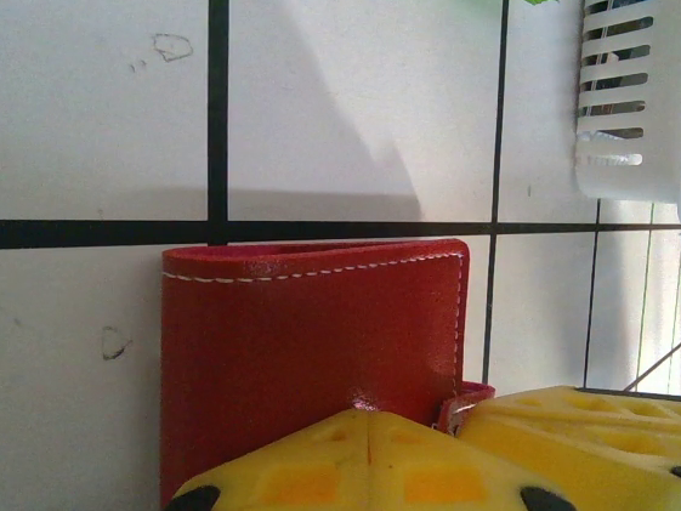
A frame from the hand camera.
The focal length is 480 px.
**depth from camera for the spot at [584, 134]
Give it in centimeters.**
19.3

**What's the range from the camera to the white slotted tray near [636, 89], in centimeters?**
17.2

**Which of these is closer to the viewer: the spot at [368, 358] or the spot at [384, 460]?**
spot at [384, 460]

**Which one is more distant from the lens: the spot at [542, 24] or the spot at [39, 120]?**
spot at [542, 24]

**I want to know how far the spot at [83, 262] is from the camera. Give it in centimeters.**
7.2

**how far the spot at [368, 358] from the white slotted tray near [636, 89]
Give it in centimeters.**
15.3

